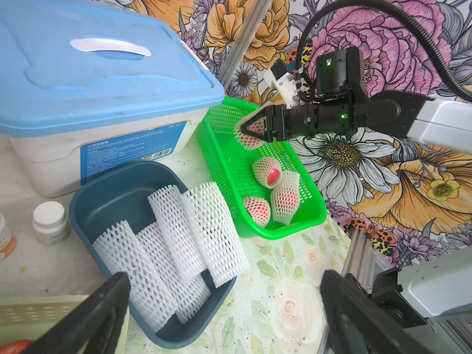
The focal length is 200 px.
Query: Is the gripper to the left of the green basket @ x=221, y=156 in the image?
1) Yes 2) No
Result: 2
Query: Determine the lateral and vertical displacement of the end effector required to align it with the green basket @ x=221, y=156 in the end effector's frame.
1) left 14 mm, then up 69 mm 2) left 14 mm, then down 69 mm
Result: 2
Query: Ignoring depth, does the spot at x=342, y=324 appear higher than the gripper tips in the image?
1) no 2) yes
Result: 1
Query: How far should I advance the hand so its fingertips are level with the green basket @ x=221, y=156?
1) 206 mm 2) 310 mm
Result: 2
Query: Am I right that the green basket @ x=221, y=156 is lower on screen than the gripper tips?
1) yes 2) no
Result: 2
